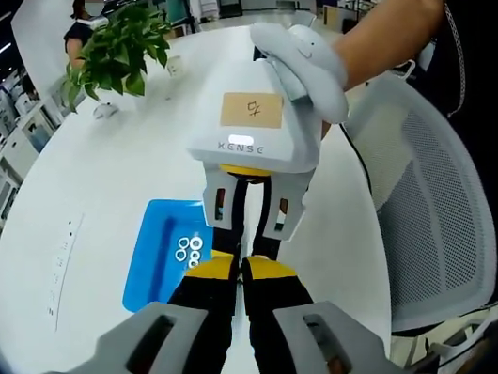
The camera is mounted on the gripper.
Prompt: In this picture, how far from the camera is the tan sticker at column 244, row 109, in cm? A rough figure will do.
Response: 8 cm

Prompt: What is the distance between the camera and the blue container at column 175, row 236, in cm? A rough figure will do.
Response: 29 cm

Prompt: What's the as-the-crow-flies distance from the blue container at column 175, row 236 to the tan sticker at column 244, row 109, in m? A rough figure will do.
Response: 0.27 m

